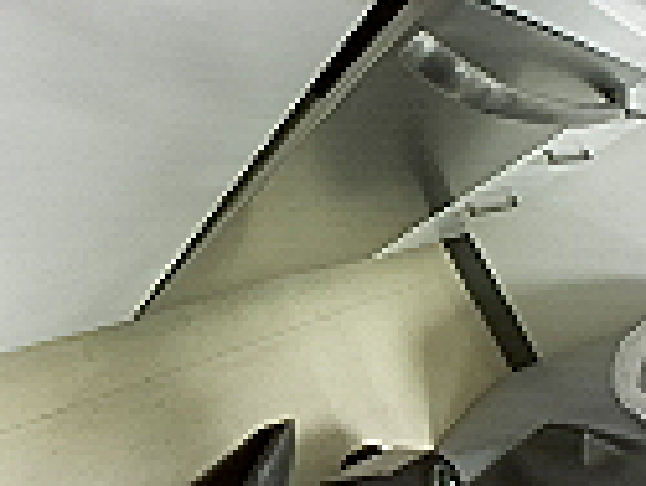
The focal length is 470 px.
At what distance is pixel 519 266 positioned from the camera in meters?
1.45

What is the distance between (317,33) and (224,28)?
0.235 ft

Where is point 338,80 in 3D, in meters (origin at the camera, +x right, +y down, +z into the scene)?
(0.014, -0.139, 0.402)

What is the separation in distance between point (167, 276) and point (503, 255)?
43.51 inches

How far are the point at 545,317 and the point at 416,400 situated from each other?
517mm

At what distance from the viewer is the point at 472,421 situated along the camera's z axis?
3.973 ft

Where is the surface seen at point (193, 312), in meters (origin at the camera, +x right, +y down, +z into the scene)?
(-0.271, 0.148, 1.021)

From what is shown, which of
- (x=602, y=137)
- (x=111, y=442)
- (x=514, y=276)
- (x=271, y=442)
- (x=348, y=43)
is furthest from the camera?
(x=514, y=276)

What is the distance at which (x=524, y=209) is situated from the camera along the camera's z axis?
1411 mm

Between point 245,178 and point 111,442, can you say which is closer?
point 245,178

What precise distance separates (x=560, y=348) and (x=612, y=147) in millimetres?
622

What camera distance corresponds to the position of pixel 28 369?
0.83 m

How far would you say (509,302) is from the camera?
4.912 feet

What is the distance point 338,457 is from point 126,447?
0.44 meters

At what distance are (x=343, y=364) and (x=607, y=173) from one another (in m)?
0.88

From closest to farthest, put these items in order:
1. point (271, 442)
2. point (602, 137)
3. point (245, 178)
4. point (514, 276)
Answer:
1. point (271, 442)
2. point (245, 178)
3. point (602, 137)
4. point (514, 276)

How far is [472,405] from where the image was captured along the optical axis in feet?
4.35

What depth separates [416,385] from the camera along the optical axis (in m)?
1.27

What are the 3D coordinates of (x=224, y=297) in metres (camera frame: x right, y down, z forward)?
(-0.218, 0.122, 1.076)

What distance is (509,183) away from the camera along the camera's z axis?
3.628 feet

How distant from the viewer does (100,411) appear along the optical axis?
2.819ft

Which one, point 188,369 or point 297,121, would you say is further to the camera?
point 188,369

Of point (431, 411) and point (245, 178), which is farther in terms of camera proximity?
point (431, 411)
